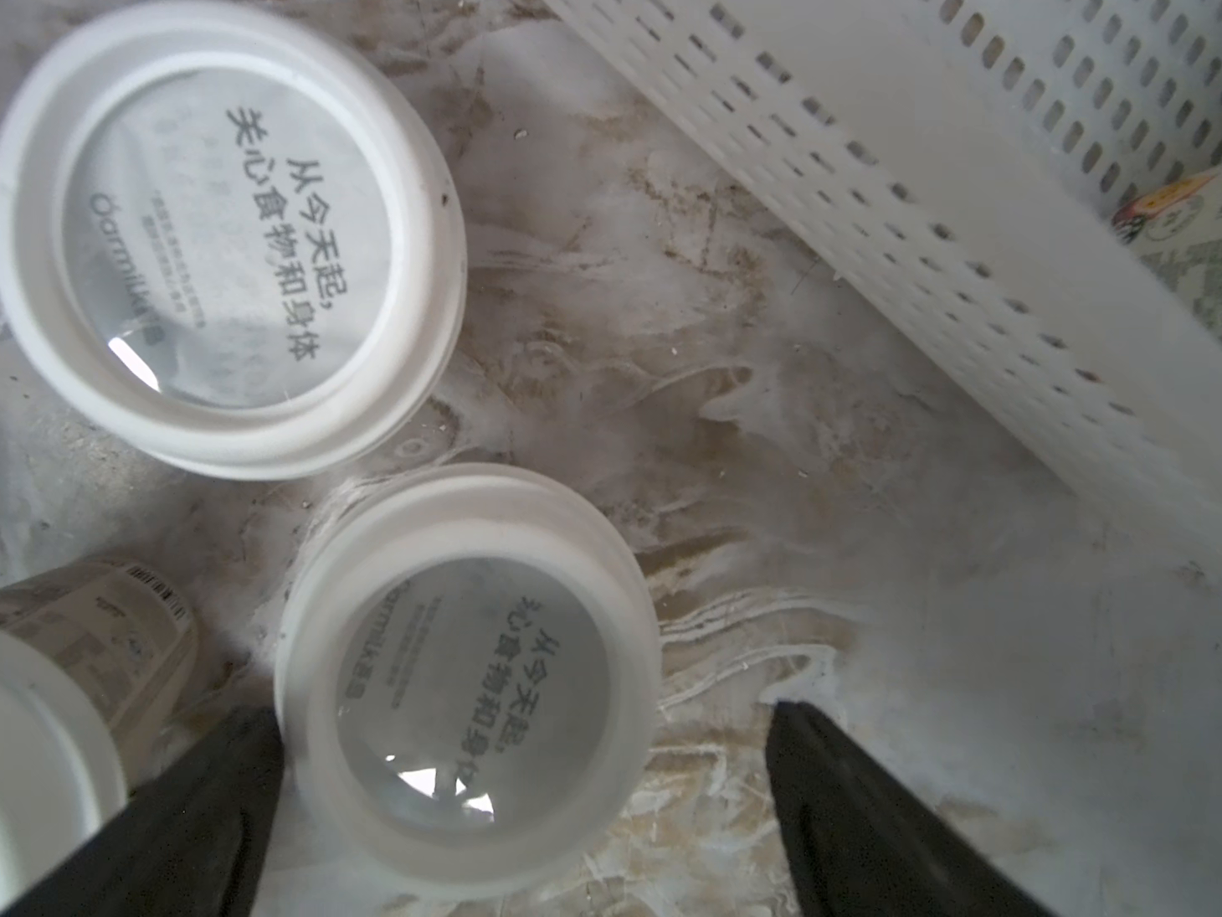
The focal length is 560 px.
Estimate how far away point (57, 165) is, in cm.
8.2
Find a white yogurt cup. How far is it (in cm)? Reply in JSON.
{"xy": [230, 241], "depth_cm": 9.4}
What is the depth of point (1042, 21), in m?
0.174
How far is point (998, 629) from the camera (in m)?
0.201
